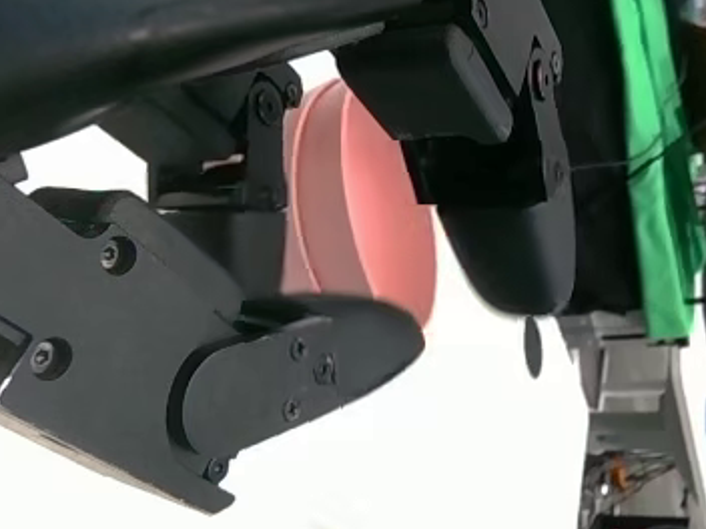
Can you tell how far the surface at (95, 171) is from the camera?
30.2cm
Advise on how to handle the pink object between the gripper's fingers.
Grip it gently but firmly by its side so it doesn't slip or get squashed.
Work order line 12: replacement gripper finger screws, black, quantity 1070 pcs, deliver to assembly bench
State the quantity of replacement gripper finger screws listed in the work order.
1070 pcs
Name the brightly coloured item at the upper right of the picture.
A green cloth
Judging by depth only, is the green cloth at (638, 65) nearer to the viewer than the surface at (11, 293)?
nope
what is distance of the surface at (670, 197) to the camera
108.3cm
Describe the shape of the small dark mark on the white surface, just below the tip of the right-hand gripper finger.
A narrow oval
